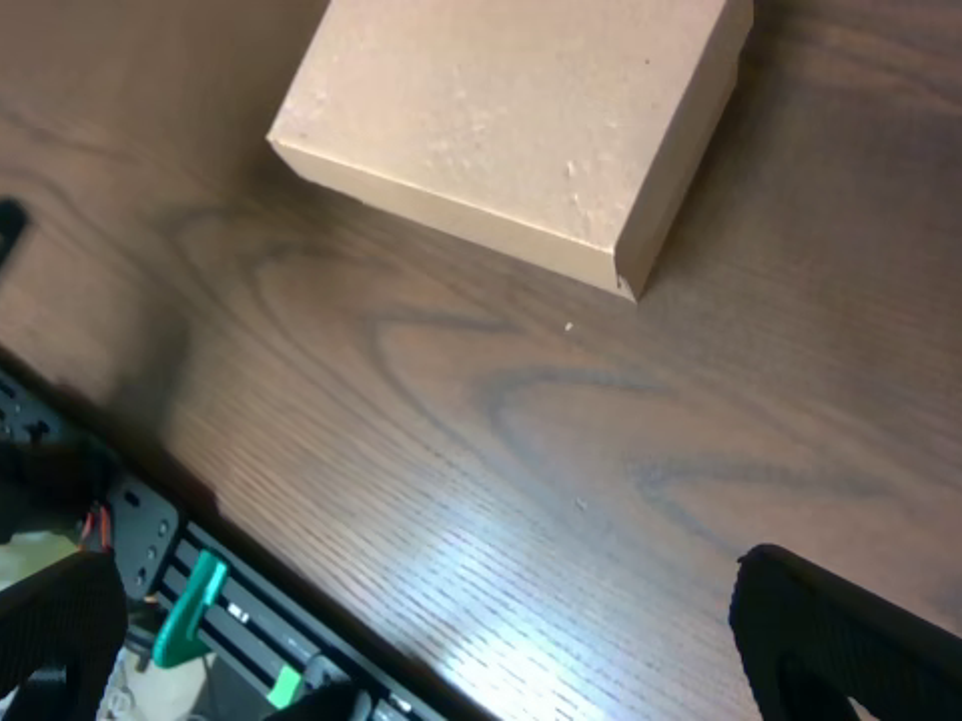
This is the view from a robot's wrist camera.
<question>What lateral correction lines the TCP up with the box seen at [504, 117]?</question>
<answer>Right: 1.4 in.</answer>
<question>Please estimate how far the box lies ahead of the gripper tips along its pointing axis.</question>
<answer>Approximately 9.4 in.</answer>
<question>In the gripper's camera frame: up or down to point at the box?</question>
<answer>Up.</answer>
